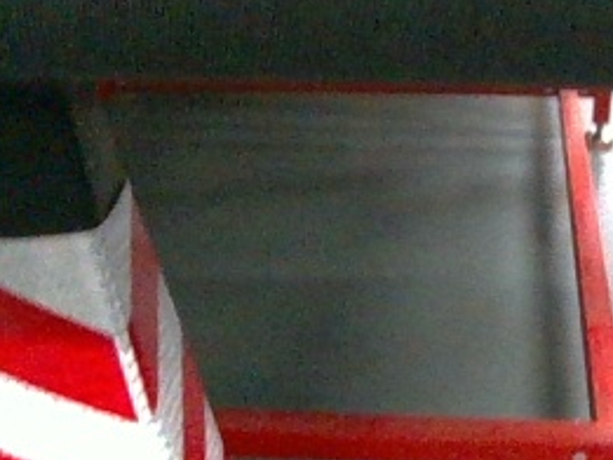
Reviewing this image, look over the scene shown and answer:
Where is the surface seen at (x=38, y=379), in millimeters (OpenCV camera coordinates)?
(-176, 101, 654)

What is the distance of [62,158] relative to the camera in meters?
0.62

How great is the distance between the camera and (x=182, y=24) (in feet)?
0.69

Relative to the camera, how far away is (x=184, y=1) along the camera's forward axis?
201 mm

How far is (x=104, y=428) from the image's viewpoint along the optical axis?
66.5 centimetres

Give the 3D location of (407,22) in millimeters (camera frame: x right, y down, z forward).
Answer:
(21, -42, 196)

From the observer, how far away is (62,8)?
0.21 m

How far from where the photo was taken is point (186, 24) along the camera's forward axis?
209 millimetres

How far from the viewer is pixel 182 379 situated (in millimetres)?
749

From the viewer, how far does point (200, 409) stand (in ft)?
2.59

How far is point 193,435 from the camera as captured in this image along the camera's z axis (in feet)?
2.46
